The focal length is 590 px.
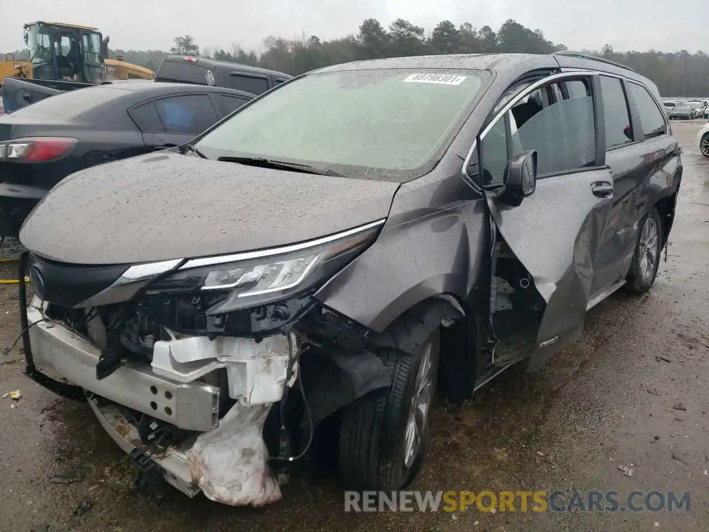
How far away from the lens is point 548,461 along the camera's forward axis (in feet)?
9.22

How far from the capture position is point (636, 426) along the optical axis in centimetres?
314

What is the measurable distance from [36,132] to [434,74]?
3246mm

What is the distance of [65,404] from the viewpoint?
3074mm

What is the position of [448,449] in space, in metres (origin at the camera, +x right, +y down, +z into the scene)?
(0.46, 0.90, 2.87)

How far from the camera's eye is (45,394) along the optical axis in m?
3.16

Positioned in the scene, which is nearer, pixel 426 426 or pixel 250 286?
pixel 250 286

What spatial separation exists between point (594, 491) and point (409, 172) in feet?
5.35

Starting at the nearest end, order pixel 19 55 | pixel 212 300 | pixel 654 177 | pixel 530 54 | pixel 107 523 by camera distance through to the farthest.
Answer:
pixel 212 300 → pixel 107 523 → pixel 530 54 → pixel 654 177 → pixel 19 55

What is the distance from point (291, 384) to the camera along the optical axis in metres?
1.98

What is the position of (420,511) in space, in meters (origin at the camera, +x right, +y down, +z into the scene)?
(0.27, 1.01, 2.42)

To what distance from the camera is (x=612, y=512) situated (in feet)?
8.11

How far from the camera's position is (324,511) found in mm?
2367

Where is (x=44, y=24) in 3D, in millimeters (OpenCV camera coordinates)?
(-8796, -6862, 16641)

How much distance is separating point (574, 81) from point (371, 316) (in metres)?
2.28

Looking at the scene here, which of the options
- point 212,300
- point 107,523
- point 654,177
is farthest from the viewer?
point 654,177

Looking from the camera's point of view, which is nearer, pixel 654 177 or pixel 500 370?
pixel 500 370

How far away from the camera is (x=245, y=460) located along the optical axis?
6.87 feet

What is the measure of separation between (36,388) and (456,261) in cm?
241

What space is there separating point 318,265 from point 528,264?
1111 millimetres

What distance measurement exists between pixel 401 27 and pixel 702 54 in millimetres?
64438

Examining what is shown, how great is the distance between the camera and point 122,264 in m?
1.93
